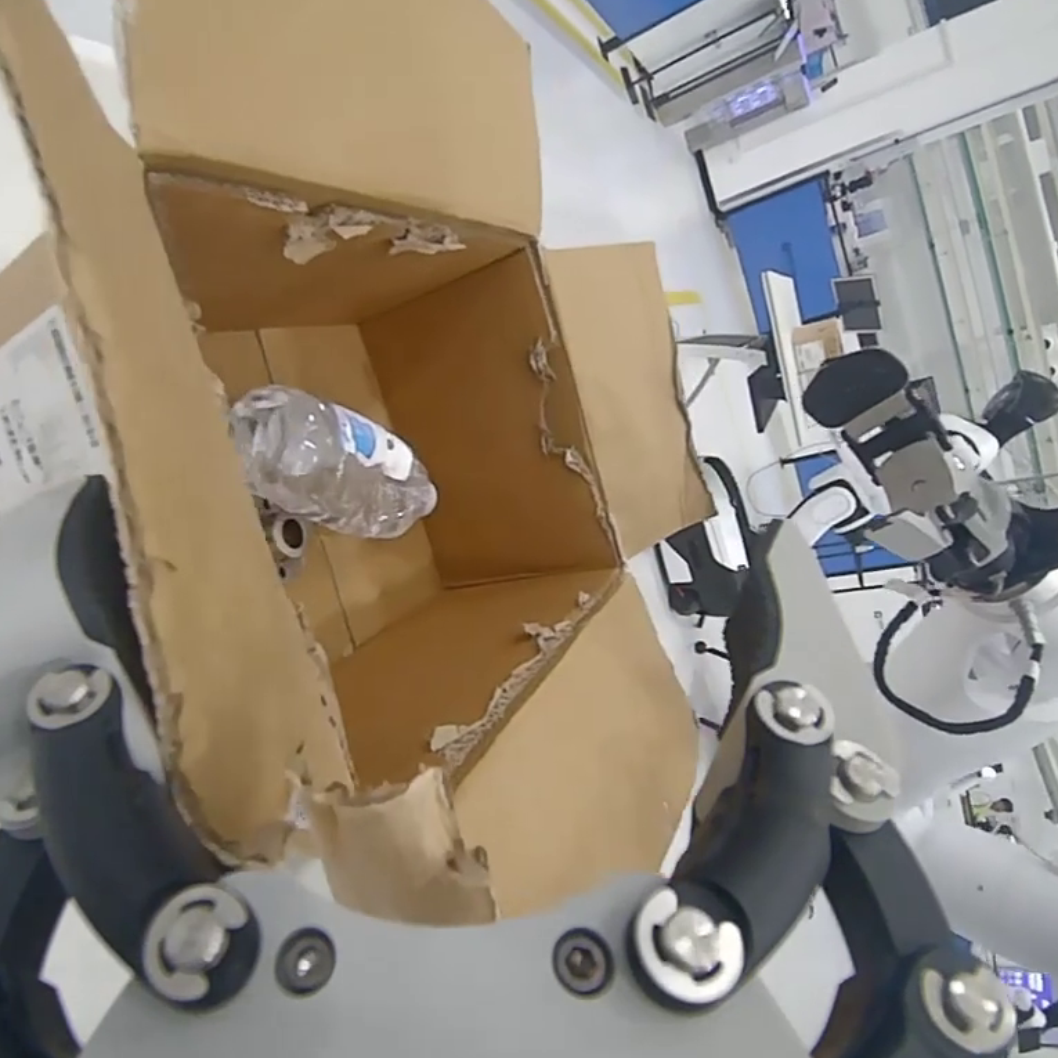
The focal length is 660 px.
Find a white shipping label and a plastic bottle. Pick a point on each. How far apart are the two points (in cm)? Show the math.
White shipping label: pixel (28, 397), depth ~ 23.7 cm
Plastic bottle: pixel (324, 463), depth ~ 37.0 cm
Gap in the image plane ~ 8.8 cm
Depth gap = 37.0 - 23.7 = 13.3 cm
Straight-line distance = sqrt(gap in the image plane**2 + depth gap**2) = sqrt(8.8**2 + 13.3**2) = 15.9 cm
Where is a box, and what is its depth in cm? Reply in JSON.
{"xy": [324, 205], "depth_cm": 27.1}
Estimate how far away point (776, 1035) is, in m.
0.054
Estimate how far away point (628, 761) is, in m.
0.355
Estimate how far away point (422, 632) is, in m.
0.440
